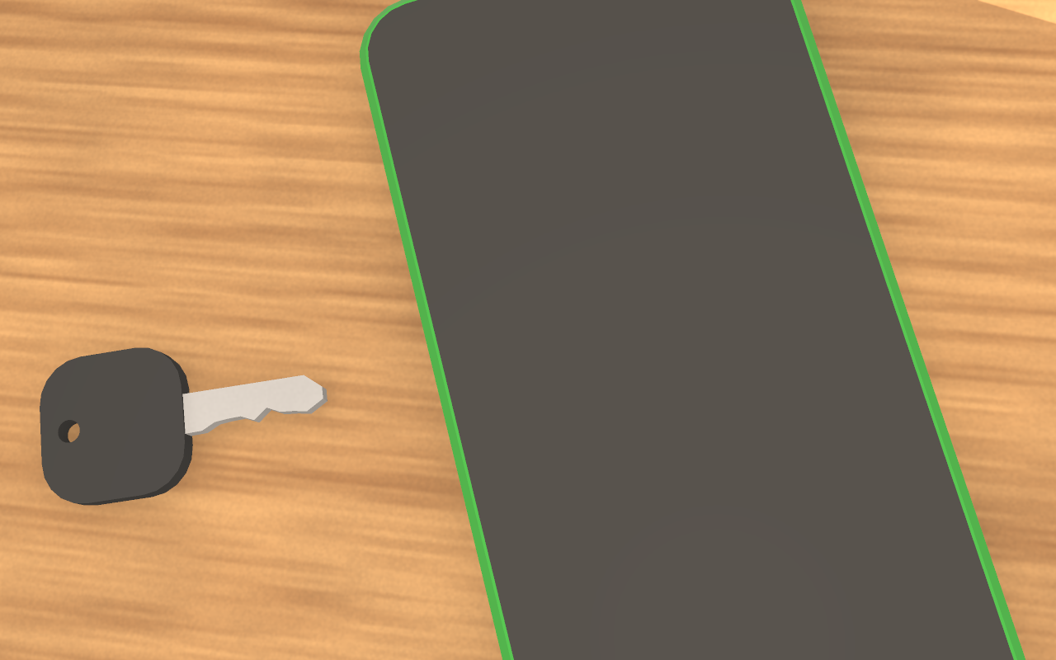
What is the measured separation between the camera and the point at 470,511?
0.21m

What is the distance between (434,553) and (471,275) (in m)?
0.05

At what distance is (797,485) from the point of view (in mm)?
205

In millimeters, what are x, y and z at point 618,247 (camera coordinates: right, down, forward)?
(15, -14, 217)

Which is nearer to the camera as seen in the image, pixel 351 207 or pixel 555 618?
pixel 555 618

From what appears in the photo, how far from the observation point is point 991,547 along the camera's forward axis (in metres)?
0.21

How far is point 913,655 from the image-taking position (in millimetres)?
197

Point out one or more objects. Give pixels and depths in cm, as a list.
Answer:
- key (142, 421): 22.7 cm

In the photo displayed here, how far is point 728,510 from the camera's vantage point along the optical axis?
20.5 cm

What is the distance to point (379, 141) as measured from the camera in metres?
0.23

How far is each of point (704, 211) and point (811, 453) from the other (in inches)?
1.69

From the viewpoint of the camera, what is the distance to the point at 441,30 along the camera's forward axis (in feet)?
0.76

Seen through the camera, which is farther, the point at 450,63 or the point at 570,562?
the point at 450,63

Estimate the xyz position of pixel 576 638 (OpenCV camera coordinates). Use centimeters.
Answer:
(0.7, 4.8, 20.4)

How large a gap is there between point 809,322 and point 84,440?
0.12m

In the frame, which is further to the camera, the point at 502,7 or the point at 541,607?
the point at 502,7

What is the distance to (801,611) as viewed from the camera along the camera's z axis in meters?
0.20

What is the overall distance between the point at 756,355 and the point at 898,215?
0.118 ft
